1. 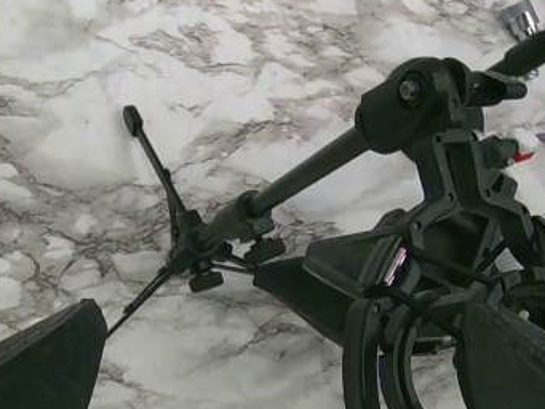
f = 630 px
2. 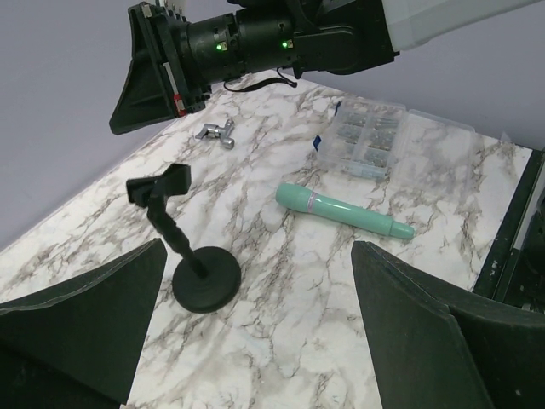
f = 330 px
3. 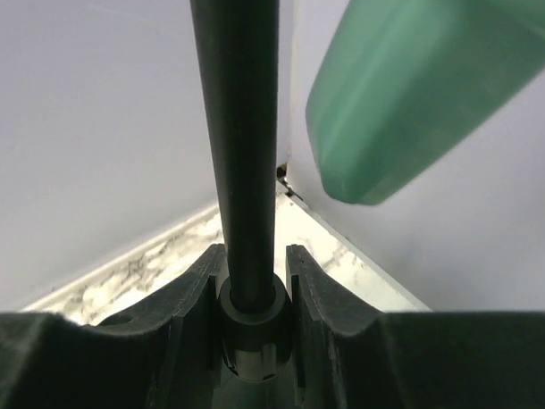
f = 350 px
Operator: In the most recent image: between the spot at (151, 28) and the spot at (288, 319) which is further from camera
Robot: The spot at (151, 28)
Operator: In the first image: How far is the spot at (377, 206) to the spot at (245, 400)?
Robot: Approx. 8 inches
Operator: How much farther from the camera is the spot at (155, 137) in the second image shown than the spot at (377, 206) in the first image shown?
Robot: 9 inches
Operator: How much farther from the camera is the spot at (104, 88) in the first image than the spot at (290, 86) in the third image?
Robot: 6 inches
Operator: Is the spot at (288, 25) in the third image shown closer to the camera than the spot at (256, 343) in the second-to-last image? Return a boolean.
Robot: True
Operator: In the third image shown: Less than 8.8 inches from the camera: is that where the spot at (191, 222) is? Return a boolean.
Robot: False
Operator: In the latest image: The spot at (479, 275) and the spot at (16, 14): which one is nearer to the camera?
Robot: The spot at (16, 14)
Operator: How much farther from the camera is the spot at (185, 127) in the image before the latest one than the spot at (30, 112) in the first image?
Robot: 14 inches
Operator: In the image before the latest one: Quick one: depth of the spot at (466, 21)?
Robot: Approx. 10 inches
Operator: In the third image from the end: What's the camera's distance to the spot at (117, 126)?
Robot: Approx. 18 inches
